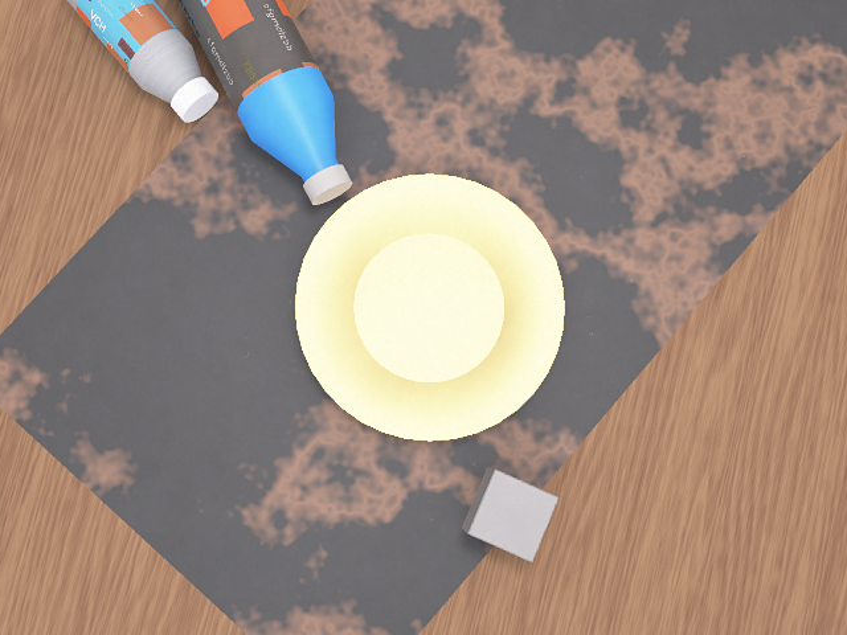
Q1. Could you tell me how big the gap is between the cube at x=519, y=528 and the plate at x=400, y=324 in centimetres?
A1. 2.4 centimeters.

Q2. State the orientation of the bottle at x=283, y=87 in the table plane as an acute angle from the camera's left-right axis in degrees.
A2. 62 deg.

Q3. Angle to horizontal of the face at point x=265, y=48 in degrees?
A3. 6 deg.

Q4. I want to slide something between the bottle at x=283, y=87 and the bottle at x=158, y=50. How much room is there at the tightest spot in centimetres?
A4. 0.6 centimeters.

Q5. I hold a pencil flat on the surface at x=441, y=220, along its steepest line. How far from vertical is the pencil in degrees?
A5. 66 deg.

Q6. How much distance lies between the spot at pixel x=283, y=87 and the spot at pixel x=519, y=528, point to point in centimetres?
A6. 31.4 centimeters.

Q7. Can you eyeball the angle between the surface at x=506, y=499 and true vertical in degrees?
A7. 90 deg.

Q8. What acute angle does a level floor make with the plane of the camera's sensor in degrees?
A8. 8 deg.

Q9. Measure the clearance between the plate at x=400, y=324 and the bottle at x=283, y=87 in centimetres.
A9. 0.7 centimeters.

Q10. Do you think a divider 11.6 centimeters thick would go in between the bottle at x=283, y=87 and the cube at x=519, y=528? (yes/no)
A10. Yes.

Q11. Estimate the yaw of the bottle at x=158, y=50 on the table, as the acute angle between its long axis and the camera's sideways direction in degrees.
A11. 50 deg.

